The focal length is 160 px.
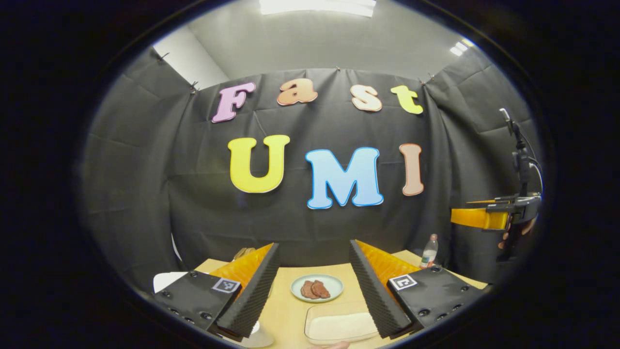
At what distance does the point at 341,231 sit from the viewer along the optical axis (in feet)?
2.38

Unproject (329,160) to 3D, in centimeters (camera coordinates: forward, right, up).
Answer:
(74.2, 8.9, 9.0)

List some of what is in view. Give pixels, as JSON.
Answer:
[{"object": "water bottle", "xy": [429, 251]}]

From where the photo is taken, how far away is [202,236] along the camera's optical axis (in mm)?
712

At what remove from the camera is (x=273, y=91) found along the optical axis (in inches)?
33.16

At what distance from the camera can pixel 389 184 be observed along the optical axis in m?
0.73

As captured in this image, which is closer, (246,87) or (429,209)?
(429,209)

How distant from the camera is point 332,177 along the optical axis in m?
0.73

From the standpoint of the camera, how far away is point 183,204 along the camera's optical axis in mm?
719

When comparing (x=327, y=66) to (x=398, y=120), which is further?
(x=327, y=66)

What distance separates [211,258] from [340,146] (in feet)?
3.60

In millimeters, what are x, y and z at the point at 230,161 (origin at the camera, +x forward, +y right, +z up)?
(769, -444, 96)

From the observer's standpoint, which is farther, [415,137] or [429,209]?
[415,137]

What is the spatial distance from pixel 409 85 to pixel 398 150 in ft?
2.05

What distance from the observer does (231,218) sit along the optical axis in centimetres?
73.4

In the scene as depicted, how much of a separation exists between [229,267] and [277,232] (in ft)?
2.30

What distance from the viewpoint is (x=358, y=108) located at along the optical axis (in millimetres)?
785

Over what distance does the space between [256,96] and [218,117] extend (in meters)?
0.30
